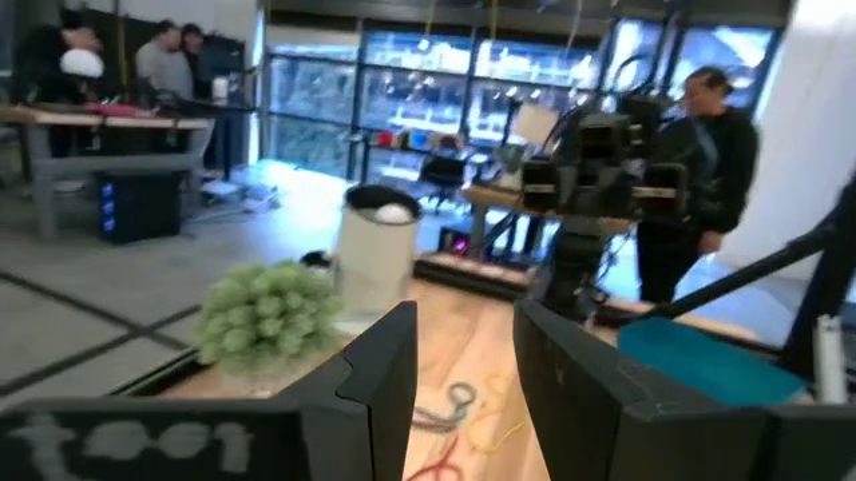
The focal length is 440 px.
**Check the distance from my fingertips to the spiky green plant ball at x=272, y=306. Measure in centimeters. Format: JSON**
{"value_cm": 32.8}

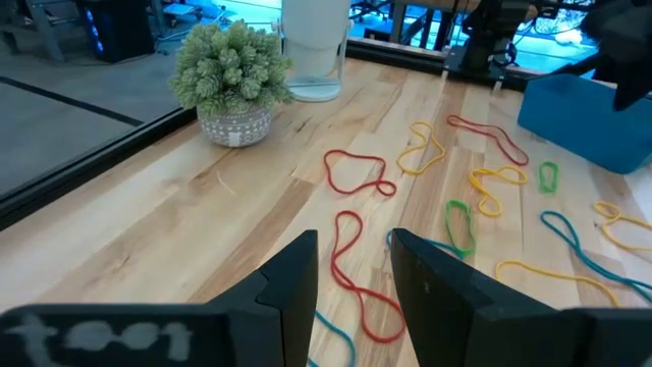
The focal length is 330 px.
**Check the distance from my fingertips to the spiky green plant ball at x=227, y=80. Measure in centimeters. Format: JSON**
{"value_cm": 30.5}

